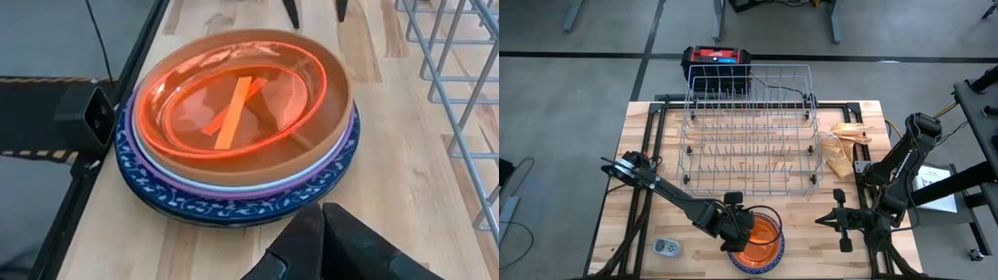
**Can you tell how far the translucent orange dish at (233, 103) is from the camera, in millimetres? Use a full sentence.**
The translucent orange dish at (233, 103) appears at a camera distance of 336 millimeters.

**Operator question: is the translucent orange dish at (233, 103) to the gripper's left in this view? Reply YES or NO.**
YES.

